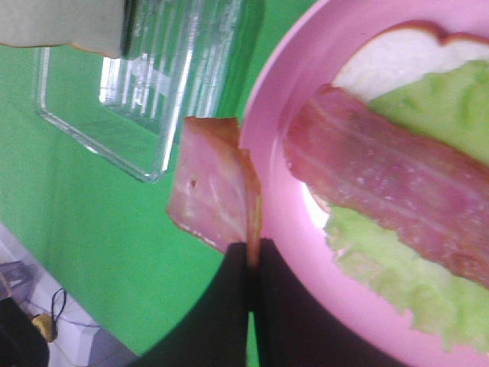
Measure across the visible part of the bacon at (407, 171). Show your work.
True span ≈ 4.2 cm
Edges: (379, 224), (426, 137)
Span in the image = √((426 - 379)² + (224 - 137)²) = 99 px
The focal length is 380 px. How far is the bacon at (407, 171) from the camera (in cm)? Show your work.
Distance = focal length × true span / span in the image = 380 × 4.2 / 99 = 16.1 cm
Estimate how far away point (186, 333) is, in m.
0.07
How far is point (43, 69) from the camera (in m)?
0.28
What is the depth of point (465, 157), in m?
0.15
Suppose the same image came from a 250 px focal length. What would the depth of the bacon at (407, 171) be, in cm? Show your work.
Distance = focal length × true span / span in the image = 250 × 4.2 / 99 = 10.6 cm
